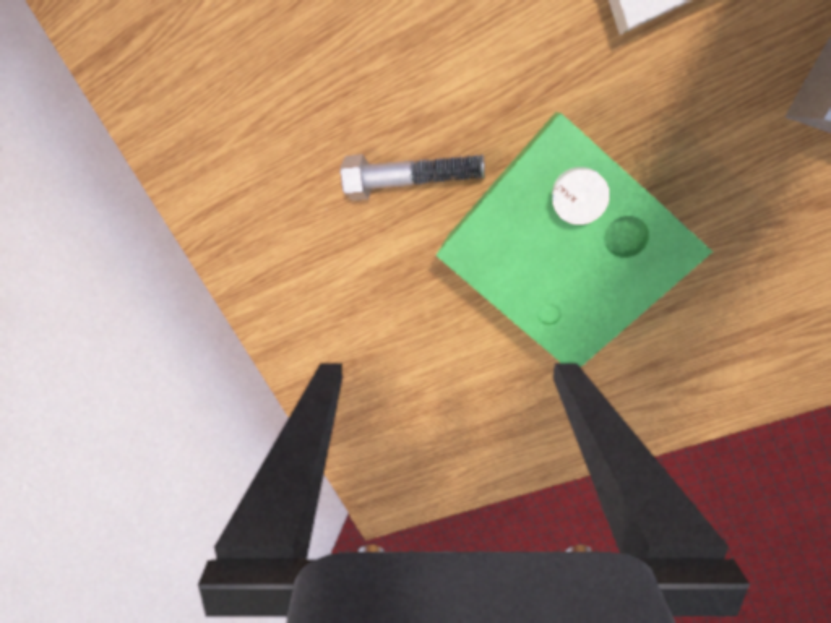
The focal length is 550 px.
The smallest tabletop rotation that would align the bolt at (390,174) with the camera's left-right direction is 6°.
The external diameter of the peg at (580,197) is 0.034 meters.
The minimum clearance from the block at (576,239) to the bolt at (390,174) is 0.008 meters.
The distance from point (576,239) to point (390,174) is 0.153 meters.
